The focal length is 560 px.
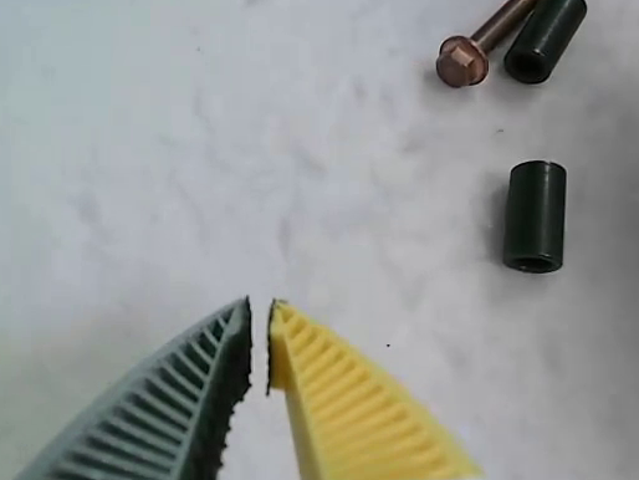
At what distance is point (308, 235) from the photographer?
20.1cm

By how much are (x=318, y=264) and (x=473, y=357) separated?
58 mm

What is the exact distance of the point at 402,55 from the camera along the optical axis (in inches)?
8.97

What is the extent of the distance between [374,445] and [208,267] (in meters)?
0.119

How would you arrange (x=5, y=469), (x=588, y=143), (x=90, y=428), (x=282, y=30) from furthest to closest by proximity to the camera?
(x=282, y=30)
(x=588, y=143)
(x=5, y=469)
(x=90, y=428)

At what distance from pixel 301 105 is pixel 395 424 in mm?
153

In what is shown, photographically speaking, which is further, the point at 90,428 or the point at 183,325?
the point at 183,325

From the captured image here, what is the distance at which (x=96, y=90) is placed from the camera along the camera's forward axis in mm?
229

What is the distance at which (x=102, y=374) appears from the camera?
185 millimetres

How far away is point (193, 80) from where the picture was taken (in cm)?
22.8

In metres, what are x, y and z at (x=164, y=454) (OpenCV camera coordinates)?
(-0.024, 0.033, 0.086)

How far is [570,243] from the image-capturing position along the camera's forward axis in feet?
0.644

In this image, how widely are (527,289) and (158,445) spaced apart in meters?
0.141

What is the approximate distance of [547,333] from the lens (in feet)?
0.608

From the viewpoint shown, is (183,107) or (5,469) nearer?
(5,469)

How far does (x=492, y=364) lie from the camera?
18.2 cm

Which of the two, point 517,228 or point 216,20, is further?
point 216,20

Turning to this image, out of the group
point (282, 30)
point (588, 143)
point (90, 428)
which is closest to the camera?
point (90, 428)

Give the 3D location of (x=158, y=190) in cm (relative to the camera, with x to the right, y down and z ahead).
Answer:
(-6.1, -1.9, 21.0)

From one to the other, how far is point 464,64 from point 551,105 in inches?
1.48

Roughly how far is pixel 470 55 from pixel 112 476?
184 mm

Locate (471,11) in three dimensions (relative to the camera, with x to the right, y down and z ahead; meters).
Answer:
(0.063, -0.095, 0.235)

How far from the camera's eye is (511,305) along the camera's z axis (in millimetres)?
189
